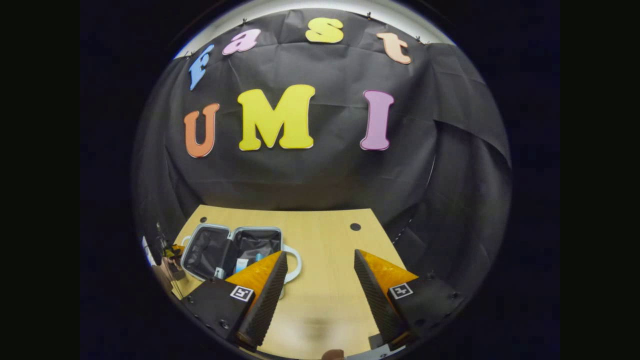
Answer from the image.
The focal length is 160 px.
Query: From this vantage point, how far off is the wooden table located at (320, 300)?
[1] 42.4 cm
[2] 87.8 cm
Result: [1]
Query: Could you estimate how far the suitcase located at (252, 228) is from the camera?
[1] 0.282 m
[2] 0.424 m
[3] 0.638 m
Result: [3]
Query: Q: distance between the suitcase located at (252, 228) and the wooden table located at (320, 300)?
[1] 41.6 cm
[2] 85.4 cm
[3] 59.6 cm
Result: [1]
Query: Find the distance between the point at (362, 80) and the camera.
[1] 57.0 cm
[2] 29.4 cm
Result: [1]
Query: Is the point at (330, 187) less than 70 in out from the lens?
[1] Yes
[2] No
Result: [1]
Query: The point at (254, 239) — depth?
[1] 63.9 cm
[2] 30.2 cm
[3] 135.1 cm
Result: [1]
